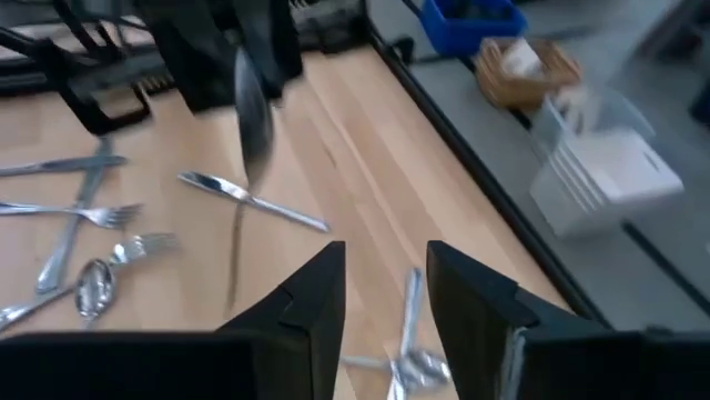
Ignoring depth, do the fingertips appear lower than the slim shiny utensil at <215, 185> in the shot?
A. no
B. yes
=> B
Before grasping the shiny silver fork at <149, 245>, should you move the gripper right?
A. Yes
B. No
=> B
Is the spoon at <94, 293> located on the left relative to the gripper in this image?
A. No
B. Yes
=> B
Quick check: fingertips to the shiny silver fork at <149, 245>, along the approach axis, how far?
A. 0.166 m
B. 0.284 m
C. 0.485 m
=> B
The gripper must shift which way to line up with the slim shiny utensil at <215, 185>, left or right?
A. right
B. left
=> B
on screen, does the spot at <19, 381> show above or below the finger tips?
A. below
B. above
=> A
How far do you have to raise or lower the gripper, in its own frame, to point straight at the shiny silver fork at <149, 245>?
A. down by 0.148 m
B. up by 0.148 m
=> A
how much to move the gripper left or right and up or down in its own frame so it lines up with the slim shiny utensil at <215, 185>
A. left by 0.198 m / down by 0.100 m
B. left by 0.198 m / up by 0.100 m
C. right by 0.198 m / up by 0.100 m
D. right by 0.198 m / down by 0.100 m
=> A
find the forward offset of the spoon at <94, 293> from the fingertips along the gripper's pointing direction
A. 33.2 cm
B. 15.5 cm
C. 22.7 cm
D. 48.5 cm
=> C
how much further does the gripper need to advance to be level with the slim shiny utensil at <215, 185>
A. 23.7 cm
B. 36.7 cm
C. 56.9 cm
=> B
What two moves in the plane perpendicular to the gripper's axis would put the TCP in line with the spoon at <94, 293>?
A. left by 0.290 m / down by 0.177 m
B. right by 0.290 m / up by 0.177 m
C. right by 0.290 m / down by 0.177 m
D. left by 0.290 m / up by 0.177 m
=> A
